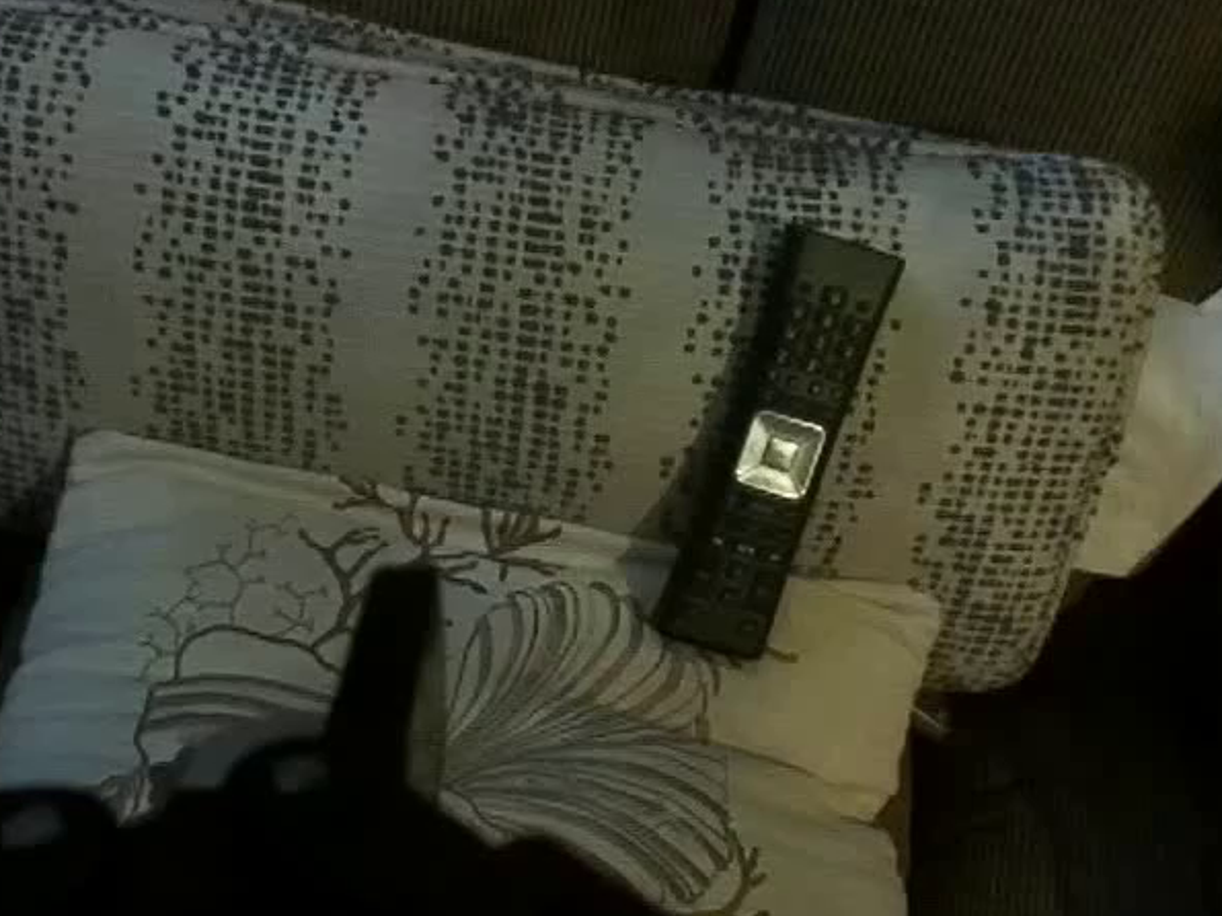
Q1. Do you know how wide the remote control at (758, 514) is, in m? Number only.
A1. 0.047

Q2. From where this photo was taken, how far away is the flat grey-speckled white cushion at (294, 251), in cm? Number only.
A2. 64.2

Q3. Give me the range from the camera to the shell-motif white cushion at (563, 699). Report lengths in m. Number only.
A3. 0.661

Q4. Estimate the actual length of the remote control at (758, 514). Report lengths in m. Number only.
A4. 0.189

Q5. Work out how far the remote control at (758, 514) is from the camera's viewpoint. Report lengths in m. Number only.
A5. 0.652

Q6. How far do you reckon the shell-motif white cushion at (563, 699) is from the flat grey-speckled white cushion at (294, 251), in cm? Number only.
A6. 22.6

